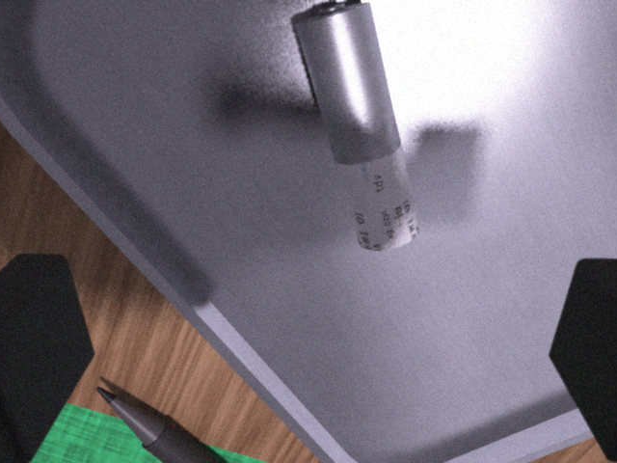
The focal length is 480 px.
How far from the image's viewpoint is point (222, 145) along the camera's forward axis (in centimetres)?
16.0

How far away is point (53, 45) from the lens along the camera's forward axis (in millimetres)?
148

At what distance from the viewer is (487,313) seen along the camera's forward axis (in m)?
0.185

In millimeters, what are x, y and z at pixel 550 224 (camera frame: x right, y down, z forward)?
(86, -3, 167)

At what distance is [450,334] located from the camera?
191mm

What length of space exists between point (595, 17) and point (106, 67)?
0.479 ft

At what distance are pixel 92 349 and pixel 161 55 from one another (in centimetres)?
9.2

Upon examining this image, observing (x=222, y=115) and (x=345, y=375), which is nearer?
(x=222, y=115)

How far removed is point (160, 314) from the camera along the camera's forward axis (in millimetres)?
196

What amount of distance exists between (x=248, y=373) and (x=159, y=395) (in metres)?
0.052

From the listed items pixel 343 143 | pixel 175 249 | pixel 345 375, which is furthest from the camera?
pixel 345 375

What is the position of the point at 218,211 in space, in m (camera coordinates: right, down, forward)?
(-0.031, -0.007, 0.171)

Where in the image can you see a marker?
(157, 433)

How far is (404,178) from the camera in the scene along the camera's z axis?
0.145 metres

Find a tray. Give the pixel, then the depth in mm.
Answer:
[491,173], 160 mm

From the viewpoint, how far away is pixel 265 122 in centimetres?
15.6

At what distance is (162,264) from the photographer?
0.568 feet

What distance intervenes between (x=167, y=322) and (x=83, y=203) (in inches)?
2.42

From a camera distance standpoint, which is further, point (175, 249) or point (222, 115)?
point (175, 249)

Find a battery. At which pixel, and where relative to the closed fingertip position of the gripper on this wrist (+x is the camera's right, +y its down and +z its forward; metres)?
(361, 122), offset (0.011, -0.044, 0.042)
